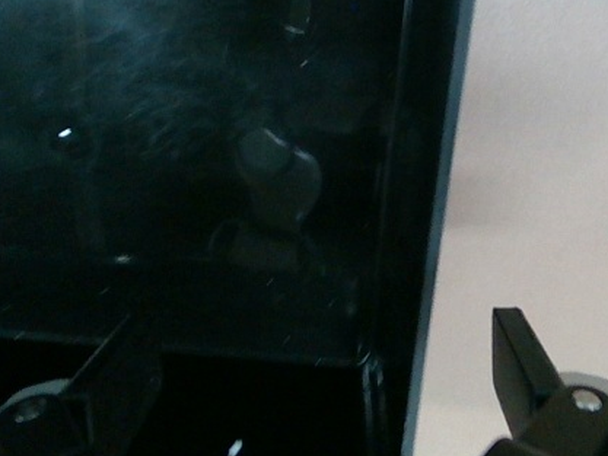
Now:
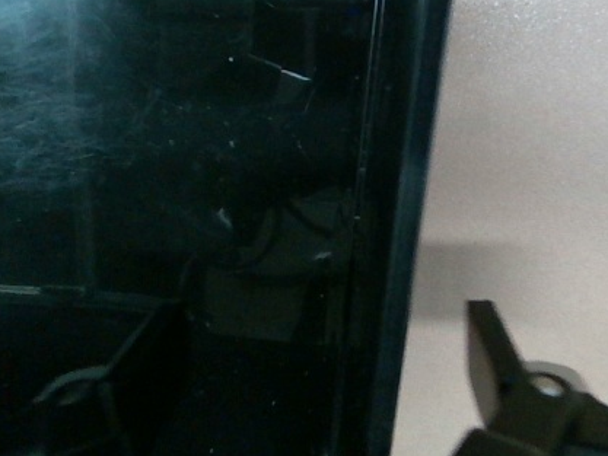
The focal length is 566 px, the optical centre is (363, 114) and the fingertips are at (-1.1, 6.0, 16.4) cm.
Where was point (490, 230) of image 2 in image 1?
[488, 164]
